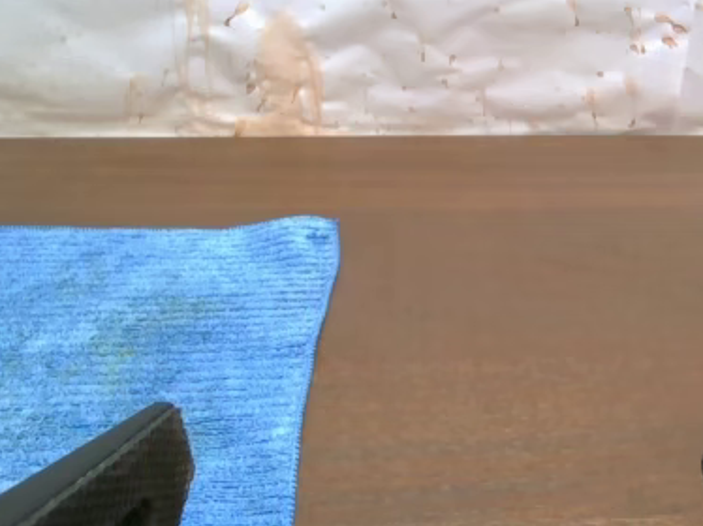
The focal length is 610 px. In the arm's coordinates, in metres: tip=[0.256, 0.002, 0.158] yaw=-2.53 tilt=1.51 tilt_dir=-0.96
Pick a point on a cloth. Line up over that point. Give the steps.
Cloth: at (34, 329)
Going straight down, the gripper lands: below the picture
Gap right in the picture ≈ -0.241 m
Gap up in the picture ≈ 0.191 m
Picture right, in the arm's axes = (cos(yaw), sin(yaw)) = (cos(-2.53), sin(-2.53)) = (-0.819, -0.574)
Picture up, in the arm's axes = (-sin(yaw), cos(yaw)) = (0.574, -0.819)
Move = gap right * picture right + gap up * picture up = -0.241 * (-0.819, -0.574) + 0.191 * (0.574, -0.819) = (0.307, -0.018) m
Goal = tip + move = (0.256, 0.002) + (0.307, -0.018) = (0.563, -0.016) m
Length of the move = sqrt(0.307^2 + (-0.018)^2) = 0.308 m
Lined up to begin with (within 0.02 m)? 0.308 >= 0.02, so no
